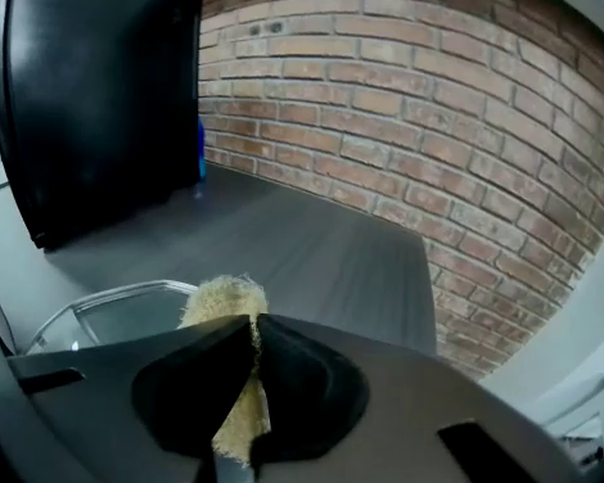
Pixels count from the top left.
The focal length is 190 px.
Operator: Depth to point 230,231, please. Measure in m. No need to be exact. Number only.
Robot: 0.33
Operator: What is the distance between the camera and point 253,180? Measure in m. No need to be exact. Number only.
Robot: 0.56
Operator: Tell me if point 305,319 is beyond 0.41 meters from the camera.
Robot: no
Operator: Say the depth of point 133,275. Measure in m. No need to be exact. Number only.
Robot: 0.20
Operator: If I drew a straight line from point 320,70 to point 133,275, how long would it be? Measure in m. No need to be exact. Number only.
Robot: 0.58
